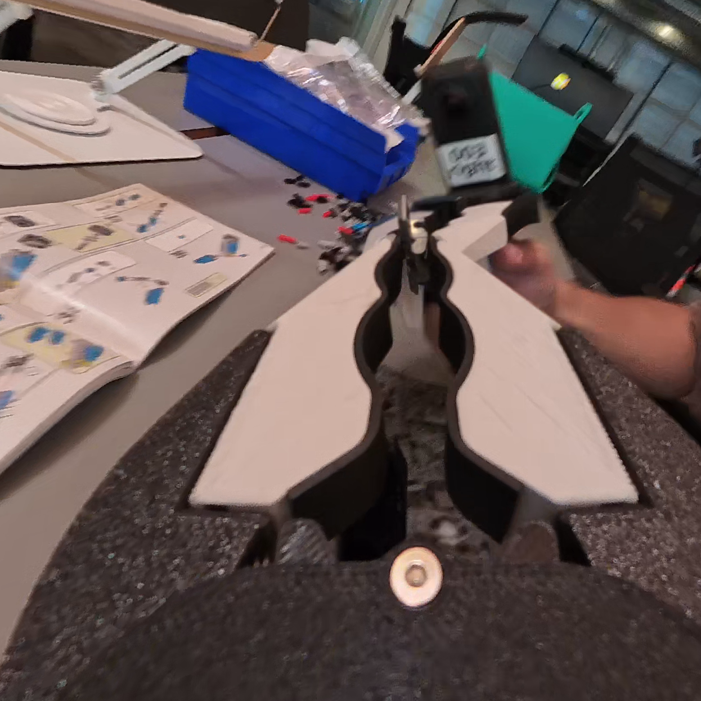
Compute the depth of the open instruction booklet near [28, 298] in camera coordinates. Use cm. 27 cm, roughly.
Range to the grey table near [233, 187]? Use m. Looks like 0.48 m.
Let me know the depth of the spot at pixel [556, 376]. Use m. Estimated at 0.08 m.
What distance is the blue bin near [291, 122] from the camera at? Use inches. Depth: 22 in.
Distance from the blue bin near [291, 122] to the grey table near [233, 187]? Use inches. About 6 in.
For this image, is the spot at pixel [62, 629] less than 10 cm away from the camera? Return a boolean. true
